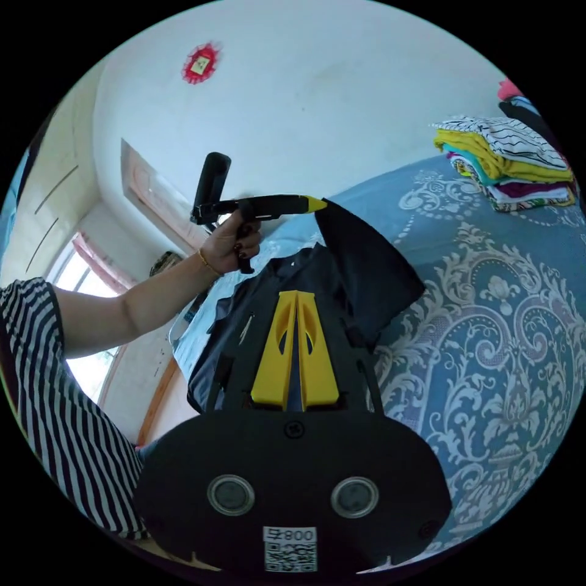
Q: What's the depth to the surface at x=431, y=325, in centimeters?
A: 18.9cm
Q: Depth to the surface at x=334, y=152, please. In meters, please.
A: 0.599m
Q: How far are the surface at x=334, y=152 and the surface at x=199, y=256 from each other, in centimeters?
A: 75.2cm
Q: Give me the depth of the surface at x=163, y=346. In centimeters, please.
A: 267.8cm
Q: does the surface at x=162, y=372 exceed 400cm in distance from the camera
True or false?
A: False
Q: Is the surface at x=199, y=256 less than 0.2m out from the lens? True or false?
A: False
